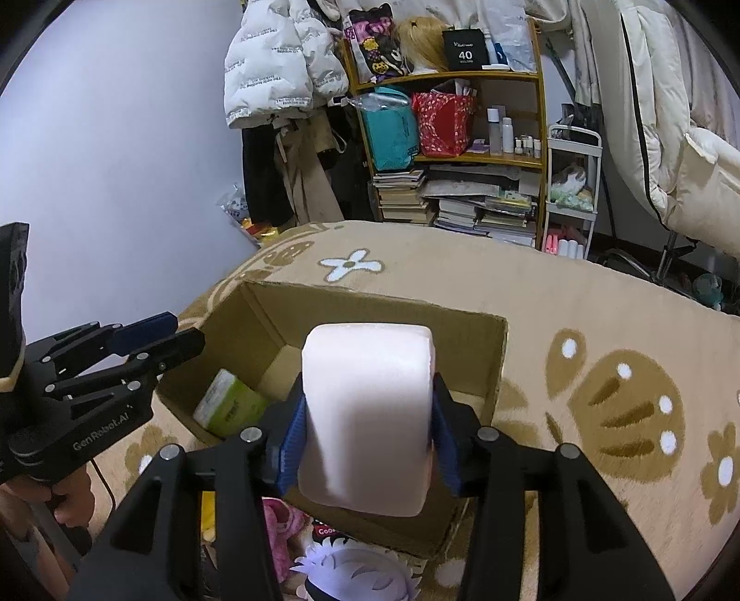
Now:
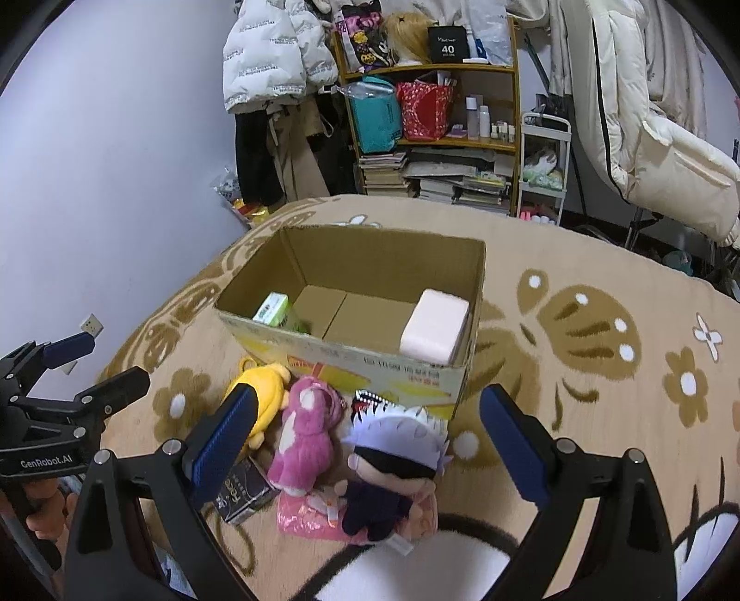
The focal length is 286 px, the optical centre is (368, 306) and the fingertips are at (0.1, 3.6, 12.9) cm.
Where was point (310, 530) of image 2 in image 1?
out of view
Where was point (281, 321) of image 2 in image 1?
[230, 409]
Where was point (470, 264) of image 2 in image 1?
[485, 348]
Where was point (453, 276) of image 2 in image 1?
[461, 363]
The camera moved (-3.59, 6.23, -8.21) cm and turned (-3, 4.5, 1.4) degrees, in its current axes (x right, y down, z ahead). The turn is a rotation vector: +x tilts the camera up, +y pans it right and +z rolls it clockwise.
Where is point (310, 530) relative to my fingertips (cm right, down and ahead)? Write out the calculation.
In image 1: out of view, so can't triangulate
Depth ≈ 18.0 cm
Right of the camera ≈ -4.9 cm
Down from the camera ≈ 18.6 cm
From the fingertips = (right, down, depth) - fingertips = (-4.9, 18.6, 18.0) - (0.1, 3.6, 12.9) = (-5.0, 15.0, 5.1) cm
Would closing now pinch that exact spot? no
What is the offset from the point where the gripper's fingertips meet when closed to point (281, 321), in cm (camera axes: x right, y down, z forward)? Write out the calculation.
In image 1: (230, 409)
Lens distortion: too large to triangulate
Depth ≈ 28.1 cm
Right of the camera ≈ -8.9 cm
Down from the camera ≈ 1.6 cm
From the fingertips = (right, down, depth) - fingertips = (-8.9, 1.6, 28.1) - (0.1, 3.6, 12.9) = (-9.0, -2.0, 15.2) cm
Would closing now pinch that exact spot? no
